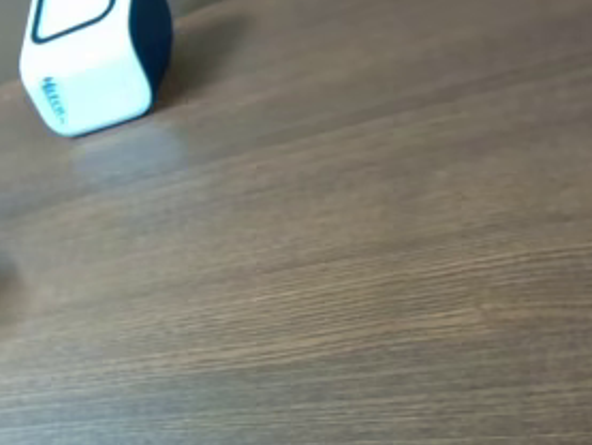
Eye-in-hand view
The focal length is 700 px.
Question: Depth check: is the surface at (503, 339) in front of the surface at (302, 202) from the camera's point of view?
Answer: Yep

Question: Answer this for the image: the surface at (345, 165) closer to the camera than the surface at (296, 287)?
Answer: Nope

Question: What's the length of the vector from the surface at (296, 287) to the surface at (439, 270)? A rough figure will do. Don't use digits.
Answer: Six centimetres

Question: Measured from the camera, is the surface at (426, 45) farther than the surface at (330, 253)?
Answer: Yep

